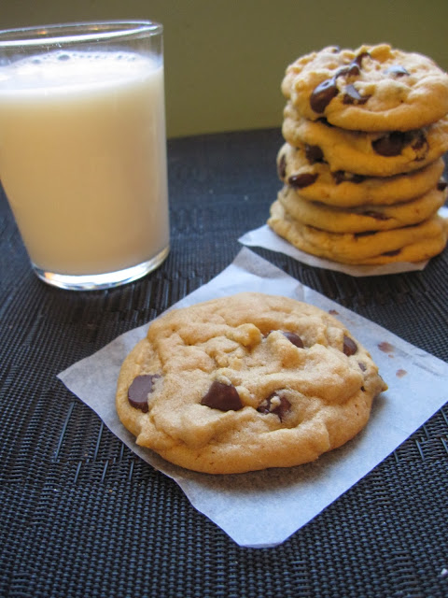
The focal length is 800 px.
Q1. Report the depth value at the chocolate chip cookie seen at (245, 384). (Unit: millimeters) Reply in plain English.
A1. The chocolate chip cookie seen at (245, 384) lies at roughly 253 mm from the camera.

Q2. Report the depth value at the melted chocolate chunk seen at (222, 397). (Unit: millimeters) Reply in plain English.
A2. The melted chocolate chunk seen at (222, 397) lies at roughly 246 mm from the camera.

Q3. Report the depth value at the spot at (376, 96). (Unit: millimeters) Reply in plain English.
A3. The spot at (376, 96) lies at roughly 304 mm from the camera.

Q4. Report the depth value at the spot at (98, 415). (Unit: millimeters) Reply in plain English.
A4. The spot at (98, 415) lies at roughly 265 mm from the camera.

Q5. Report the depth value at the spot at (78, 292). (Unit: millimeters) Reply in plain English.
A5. The spot at (78, 292) lies at roughly 330 mm from the camera.

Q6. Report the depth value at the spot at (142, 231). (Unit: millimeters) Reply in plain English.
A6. The spot at (142, 231) lies at roughly 323 mm from the camera.

